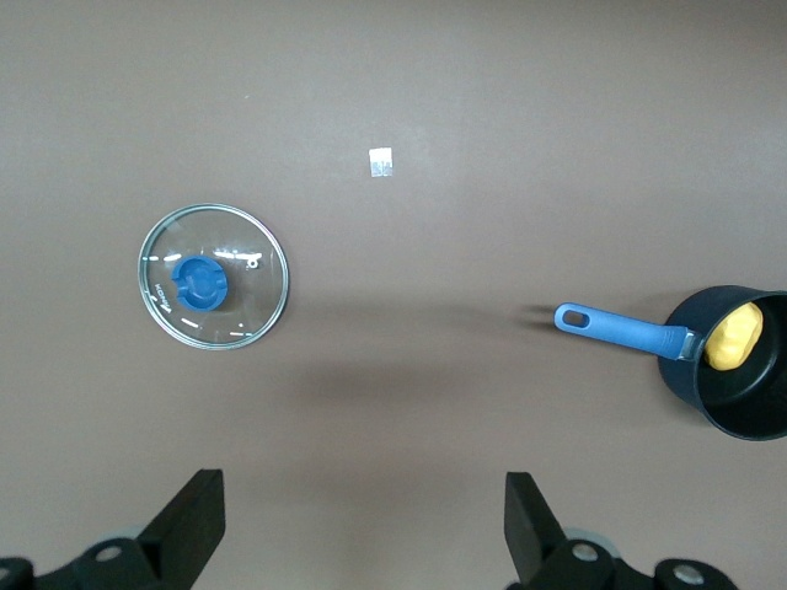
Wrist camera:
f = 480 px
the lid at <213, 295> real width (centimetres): 17.3
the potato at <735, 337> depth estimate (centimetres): 53.2
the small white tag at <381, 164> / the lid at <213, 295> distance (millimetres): 236
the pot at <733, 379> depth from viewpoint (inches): 23.2
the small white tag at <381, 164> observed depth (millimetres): 540
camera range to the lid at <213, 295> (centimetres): 51.4
